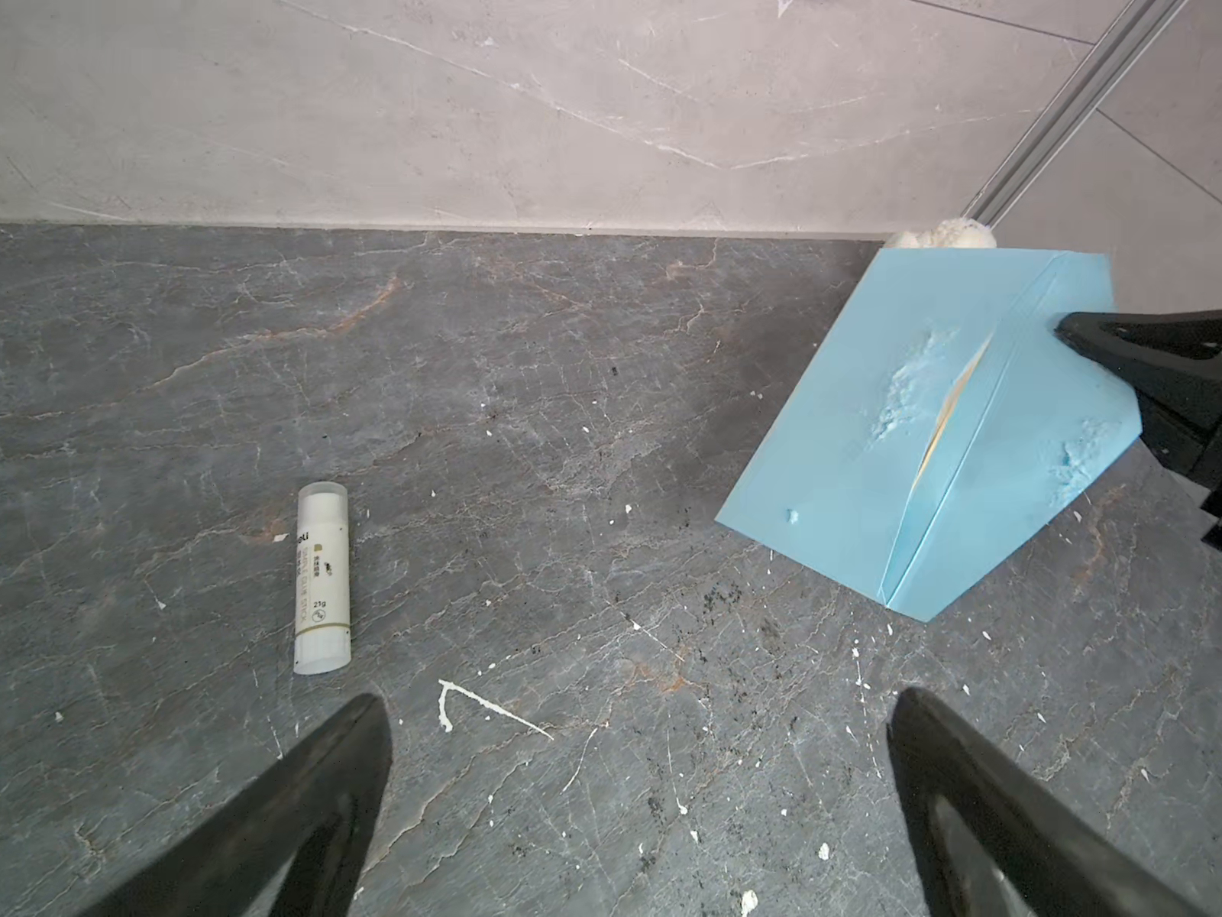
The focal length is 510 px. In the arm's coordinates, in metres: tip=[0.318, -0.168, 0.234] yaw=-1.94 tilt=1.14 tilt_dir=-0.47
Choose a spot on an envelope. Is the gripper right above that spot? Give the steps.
Envelope: at (845, 444)
Going straight down, the gripper lands at: (540, 817)
Gap right in the picture: about 0.129 m
Gap up in the picture: about 0.140 m
Picture right, in the arm's axes = (cos(yaw), sin(yaw)) = (cos(-1.94), sin(-1.94)) = (-0.361, -0.933)
Picture up, in the arm's axes = (-sin(yaw), cos(yaw)) = (0.933, -0.361)
Move = gap right * picture right + gap up * picture up = 0.129 * (-0.361, -0.933) + 0.140 * (0.933, -0.361) = (0.084, -0.171) m
Goal = tip + move = (0.318, -0.168) + (0.084, -0.171) = (0.402, -0.339) m
Length of the move = sqrt(0.084^2 + (-0.171)^2) = 0.191 m
Lined up (within 0.02 m)? 0.191 >= 0.02, so no
